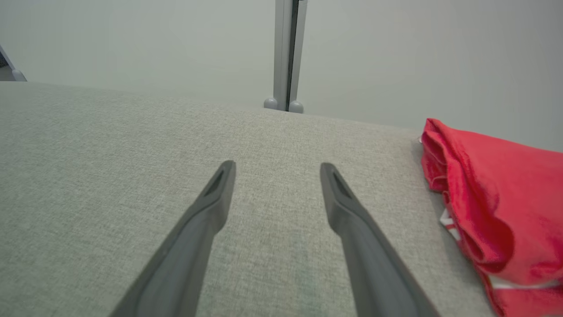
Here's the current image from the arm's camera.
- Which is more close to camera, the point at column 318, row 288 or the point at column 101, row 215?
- the point at column 318, row 288
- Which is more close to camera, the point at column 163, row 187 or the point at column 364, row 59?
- the point at column 163, row 187
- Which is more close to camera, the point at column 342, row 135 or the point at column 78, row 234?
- the point at column 78, row 234
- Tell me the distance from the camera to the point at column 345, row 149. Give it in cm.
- 23.0 cm
